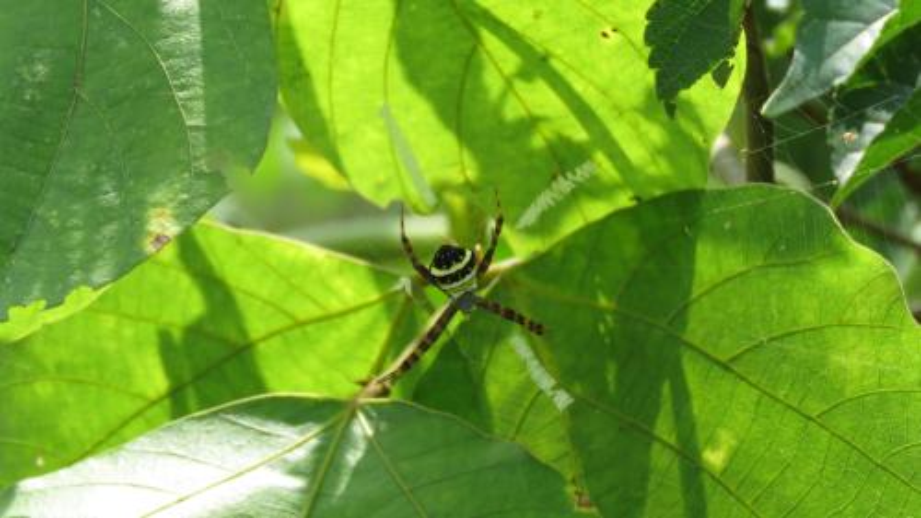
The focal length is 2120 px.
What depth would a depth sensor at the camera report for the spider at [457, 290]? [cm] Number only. 42.9
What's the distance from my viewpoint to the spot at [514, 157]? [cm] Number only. 43.9
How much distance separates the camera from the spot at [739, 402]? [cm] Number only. 40.4
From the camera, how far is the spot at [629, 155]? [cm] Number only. 42.9
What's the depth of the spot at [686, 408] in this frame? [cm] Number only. 40.8
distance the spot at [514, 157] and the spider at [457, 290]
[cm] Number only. 3.1
